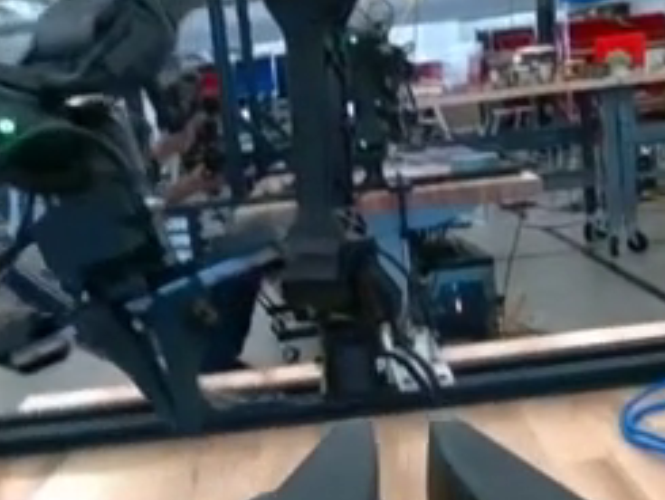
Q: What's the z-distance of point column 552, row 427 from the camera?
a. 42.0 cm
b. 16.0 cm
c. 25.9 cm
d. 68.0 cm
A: d. 68.0 cm
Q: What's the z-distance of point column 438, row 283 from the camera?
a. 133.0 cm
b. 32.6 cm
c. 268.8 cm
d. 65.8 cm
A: c. 268.8 cm
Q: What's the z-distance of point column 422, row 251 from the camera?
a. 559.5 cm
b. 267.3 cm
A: b. 267.3 cm
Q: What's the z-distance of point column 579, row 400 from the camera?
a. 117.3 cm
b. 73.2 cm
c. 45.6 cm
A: b. 73.2 cm
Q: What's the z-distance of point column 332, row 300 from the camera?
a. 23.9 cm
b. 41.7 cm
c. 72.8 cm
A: c. 72.8 cm
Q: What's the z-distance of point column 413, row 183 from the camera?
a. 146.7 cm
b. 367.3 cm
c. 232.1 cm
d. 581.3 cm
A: c. 232.1 cm
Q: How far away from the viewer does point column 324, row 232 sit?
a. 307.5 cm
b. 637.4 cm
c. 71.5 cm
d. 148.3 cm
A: c. 71.5 cm
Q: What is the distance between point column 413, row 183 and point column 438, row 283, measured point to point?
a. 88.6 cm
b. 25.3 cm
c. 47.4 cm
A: c. 47.4 cm
